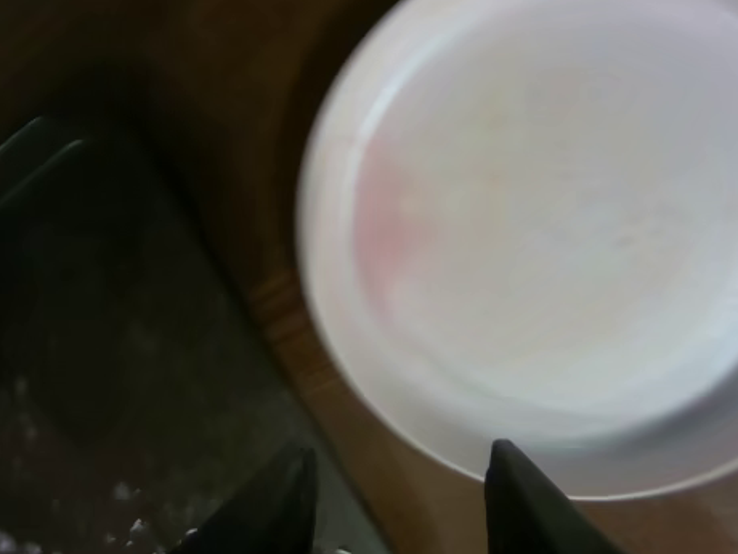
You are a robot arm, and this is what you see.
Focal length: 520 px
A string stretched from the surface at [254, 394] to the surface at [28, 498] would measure 17cm.
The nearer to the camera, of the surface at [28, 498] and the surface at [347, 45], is the surface at [347, 45].
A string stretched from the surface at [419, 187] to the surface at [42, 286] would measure 20cm.
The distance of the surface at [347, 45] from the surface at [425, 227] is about 8cm.
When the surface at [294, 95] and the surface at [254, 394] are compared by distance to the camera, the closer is the surface at [294, 95].
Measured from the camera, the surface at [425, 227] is 20cm away.
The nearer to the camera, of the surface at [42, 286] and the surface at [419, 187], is the surface at [419, 187].
